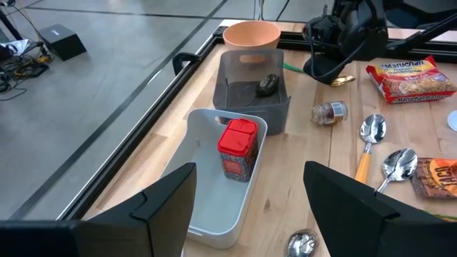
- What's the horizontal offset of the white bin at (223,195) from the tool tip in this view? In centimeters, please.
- 2.3 centimeters to the left.
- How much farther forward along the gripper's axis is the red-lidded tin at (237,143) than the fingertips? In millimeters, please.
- Approximately 211 millimeters.
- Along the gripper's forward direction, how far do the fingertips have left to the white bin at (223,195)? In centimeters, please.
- Approximately 21.9 centimeters.
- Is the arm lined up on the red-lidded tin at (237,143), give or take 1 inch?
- No.
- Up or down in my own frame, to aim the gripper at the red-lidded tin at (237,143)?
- Down.
